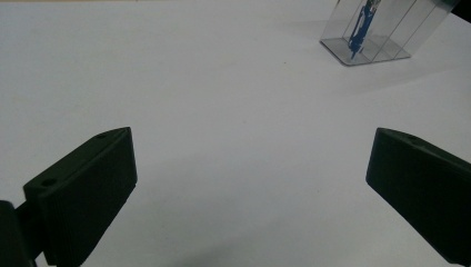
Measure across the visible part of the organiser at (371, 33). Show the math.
True size: about 13.6 cm
Edges: (323, 32), (432, 32)
Apparent size = 432 - 323 = 109 px
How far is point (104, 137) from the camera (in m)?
0.079
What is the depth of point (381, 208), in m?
0.174
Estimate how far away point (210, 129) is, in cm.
19.4
